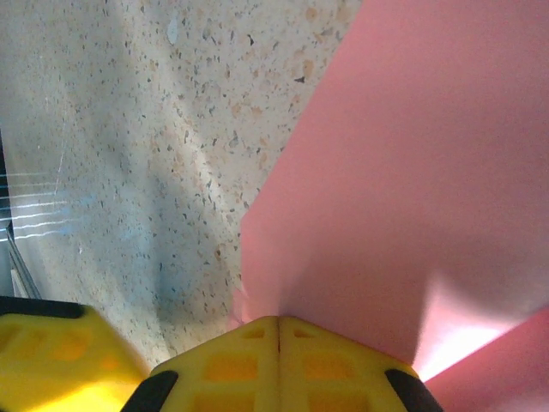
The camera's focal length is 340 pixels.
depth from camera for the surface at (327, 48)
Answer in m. ~0.073 m
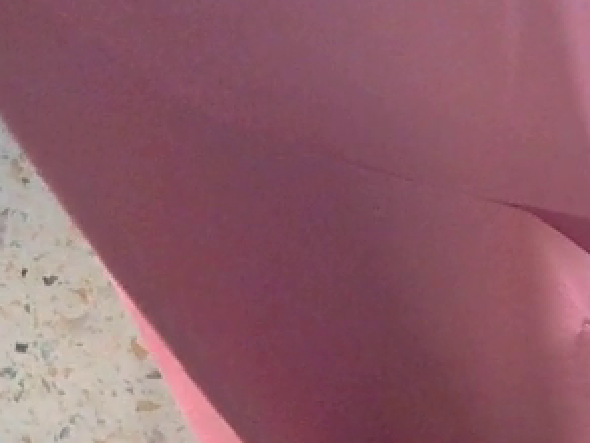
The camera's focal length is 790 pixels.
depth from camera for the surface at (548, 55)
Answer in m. ~0.083 m
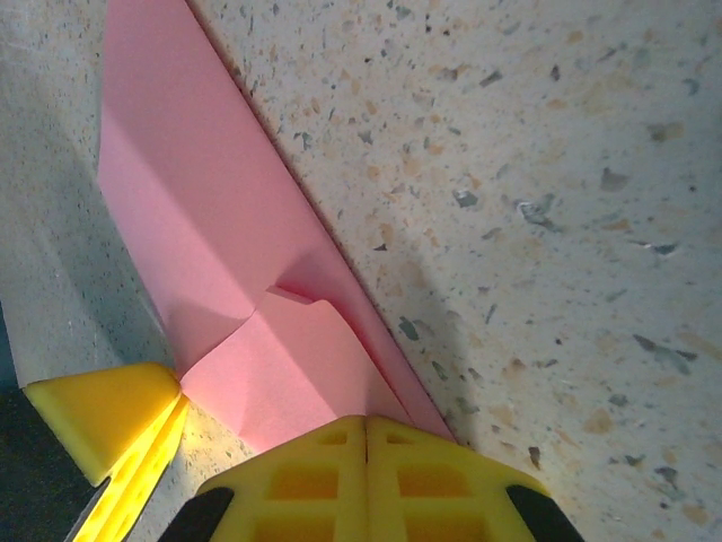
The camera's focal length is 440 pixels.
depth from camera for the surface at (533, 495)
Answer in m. ~0.061 m
